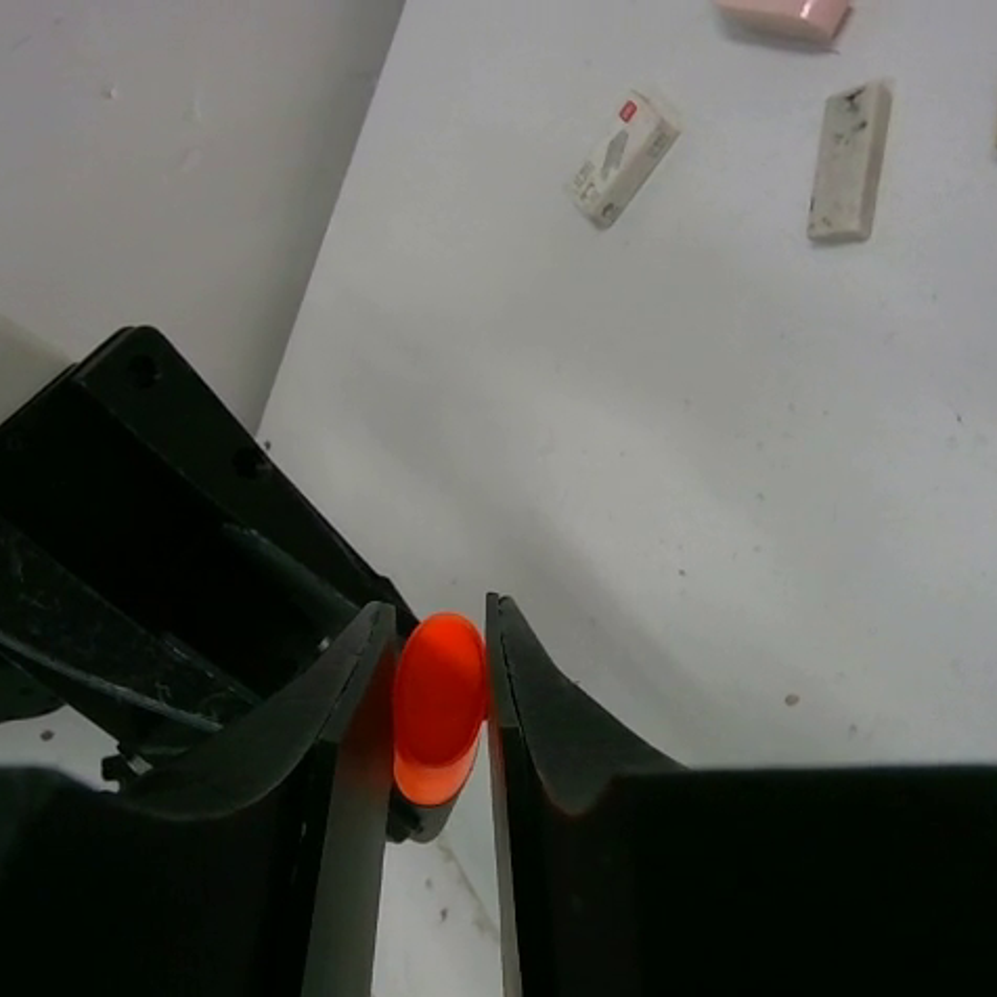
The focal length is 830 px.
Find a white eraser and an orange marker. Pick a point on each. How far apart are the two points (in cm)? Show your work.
White eraser: at (644, 130), depth ≈ 37.9 cm
Orange marker: at (442, 665), depth ≈ 14.0 cm
Difference across the image ≈ 21.7 cm
Depth difference = 37.9 − 14.0 = 23.9 cm
Straight-line distance = √(difference across the image² + depth difference²) = √(21.7² + 23.9²) = 32.3 cm
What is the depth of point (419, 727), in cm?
13.9
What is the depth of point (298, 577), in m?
0.192
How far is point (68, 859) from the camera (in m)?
0.040
